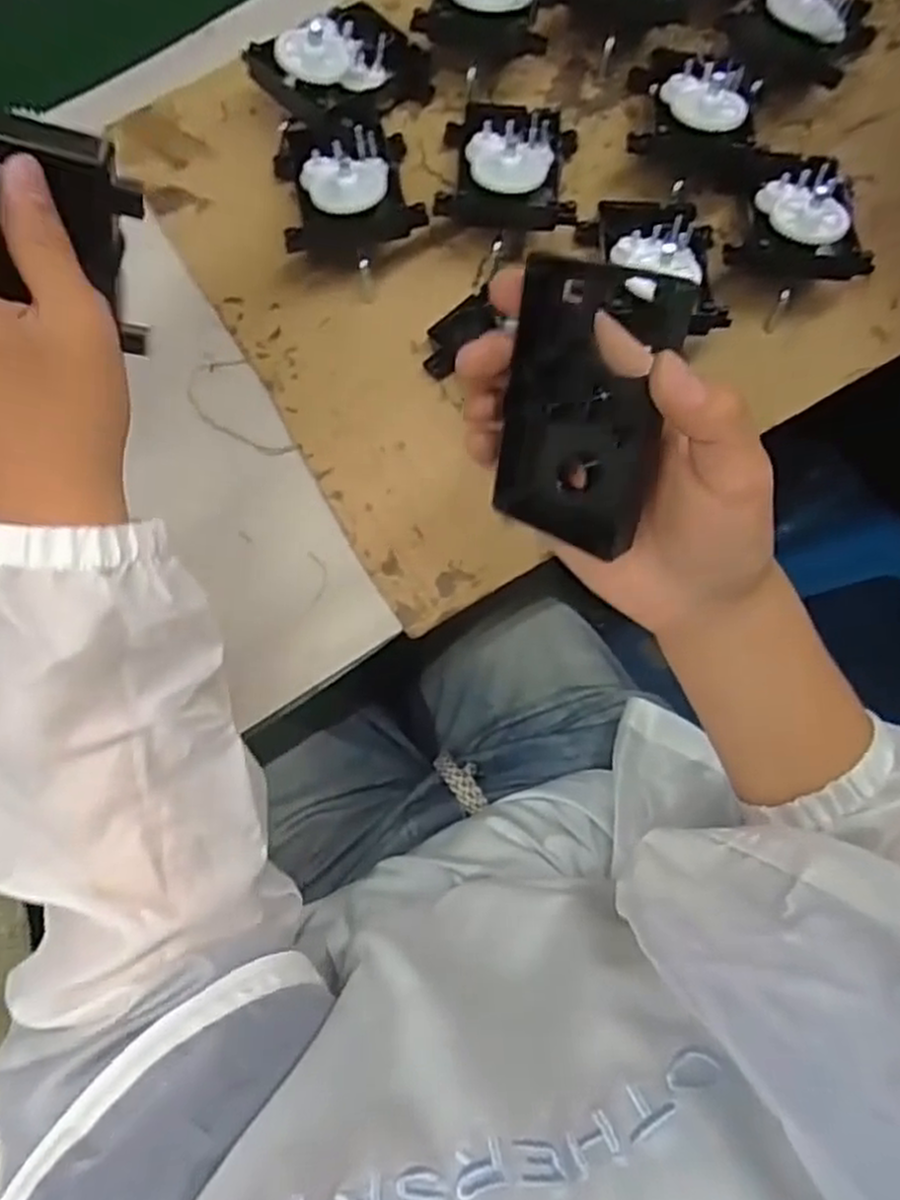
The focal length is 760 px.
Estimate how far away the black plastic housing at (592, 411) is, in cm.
28.8
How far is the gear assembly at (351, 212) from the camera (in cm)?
44.9
